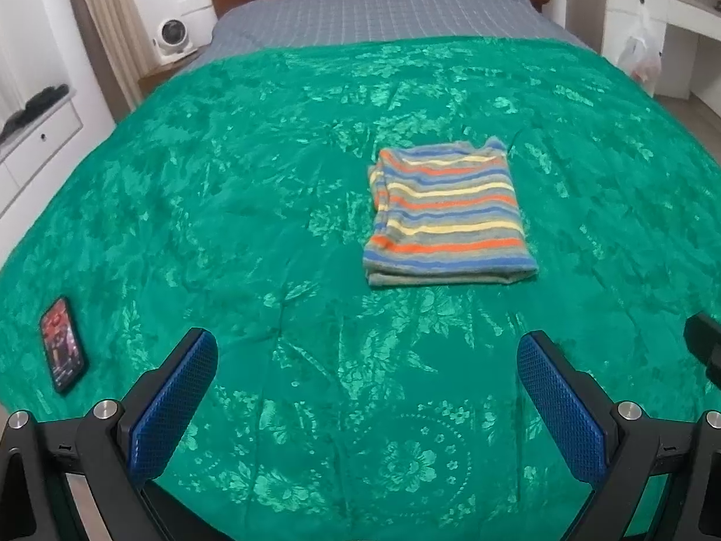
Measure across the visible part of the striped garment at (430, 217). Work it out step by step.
Actual size ≈ 17.8 cm
Endpoints: (374, 224), (518, 208)
Size in pixels = √((518 − 374)² + (224 − 208)²) = 145 px
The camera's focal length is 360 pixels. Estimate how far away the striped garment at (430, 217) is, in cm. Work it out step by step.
Depth = focal length × actual size / size in pixels = 360 × 17.8 / 145 = 44.2 cm
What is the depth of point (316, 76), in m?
0.877
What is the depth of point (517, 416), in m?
0.262
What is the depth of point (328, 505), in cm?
23.9
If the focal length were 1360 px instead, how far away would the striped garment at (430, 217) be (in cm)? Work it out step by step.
Depth = focal length × actual size / size in pixels = 1360 × 17.8 / 145 = 167.0 cm
